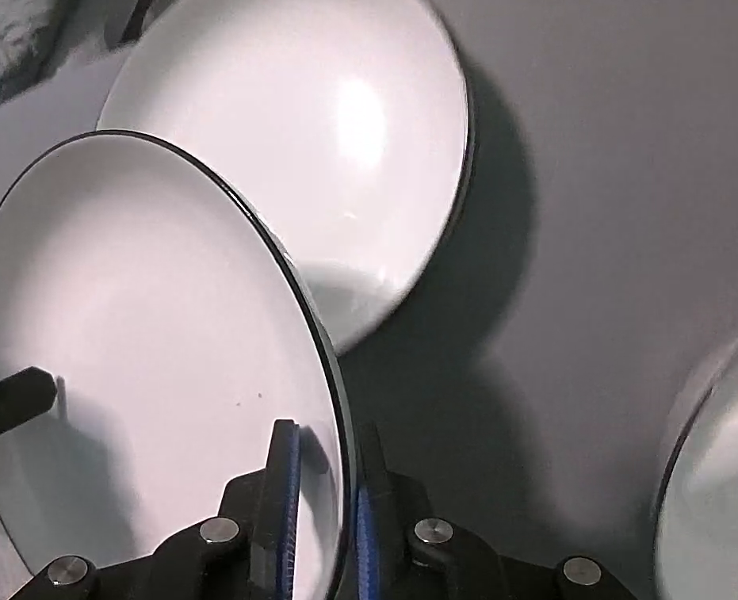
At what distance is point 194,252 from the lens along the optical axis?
12.7 centimetres

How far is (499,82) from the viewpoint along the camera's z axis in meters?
0.17

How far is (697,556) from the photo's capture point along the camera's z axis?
133 mm

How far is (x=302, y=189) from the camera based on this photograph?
0.19 metres

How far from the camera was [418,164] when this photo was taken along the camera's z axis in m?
0.16

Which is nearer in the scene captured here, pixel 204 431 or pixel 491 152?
pixel 204 431

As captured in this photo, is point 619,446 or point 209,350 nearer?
point 209,350

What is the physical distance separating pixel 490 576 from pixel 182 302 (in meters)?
0.11

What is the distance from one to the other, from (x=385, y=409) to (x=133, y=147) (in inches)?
5.04

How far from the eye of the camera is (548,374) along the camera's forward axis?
0.536 ft

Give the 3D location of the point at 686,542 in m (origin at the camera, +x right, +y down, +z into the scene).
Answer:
(0.119, 0.085, 0.135)

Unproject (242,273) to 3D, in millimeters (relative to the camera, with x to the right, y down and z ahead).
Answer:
(-32, -7, 121)

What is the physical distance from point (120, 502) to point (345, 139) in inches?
6.16

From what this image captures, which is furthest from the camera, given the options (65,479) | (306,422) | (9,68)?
(9,68)

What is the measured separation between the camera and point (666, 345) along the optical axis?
0.486 feet

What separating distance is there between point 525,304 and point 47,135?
0.31 metres

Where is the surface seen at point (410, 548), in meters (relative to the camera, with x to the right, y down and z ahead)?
(0.008, 0.040, 0.073)

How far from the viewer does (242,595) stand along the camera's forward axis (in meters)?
0.06

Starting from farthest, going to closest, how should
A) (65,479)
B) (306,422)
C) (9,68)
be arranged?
(9,68), (65,479), (306,422)

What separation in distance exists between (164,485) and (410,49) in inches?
6.42

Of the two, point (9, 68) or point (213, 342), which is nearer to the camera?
point (213, 342)

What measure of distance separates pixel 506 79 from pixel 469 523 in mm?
168

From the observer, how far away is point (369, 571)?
7.0 centimetres
